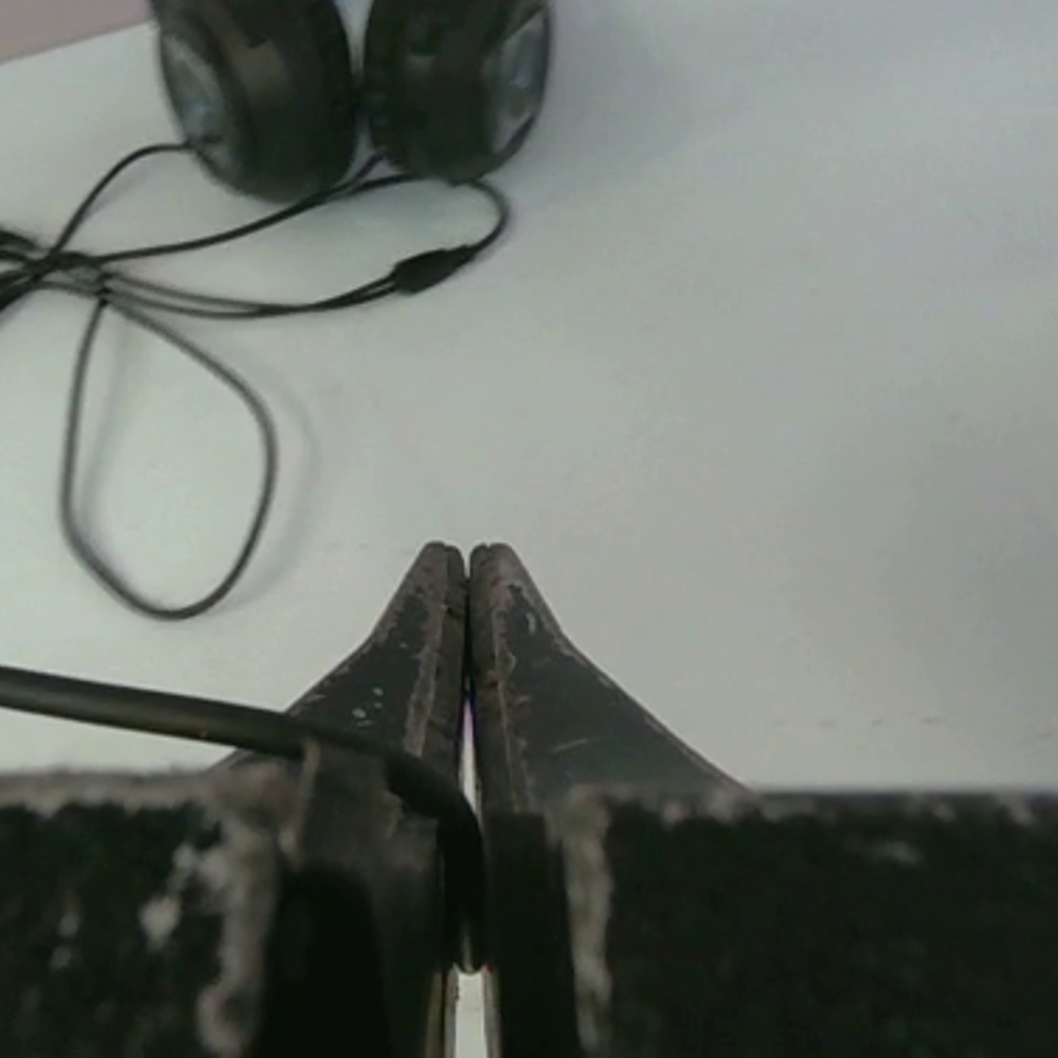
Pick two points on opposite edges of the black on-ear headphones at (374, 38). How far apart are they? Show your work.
Physical size: about 15.6 cm
Endpoints: (161, 60), (551, 21)
Size in pixels = sqrt((551 - 161)^2 + (60 - 21)^2) = 392 px
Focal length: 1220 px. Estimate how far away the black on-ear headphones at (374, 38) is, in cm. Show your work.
Distance = focal length * physical size / size in pixels = 1220 * 15.6 / 392 = 48.6 cm
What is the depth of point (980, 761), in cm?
36.2
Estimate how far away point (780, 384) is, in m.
0.453
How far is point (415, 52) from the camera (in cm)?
45.8
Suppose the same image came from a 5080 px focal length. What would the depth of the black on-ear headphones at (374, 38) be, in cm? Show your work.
Distance = focal length * physical size / size in pixels = 5080 * 15.6 / 392 = 202.2 cm
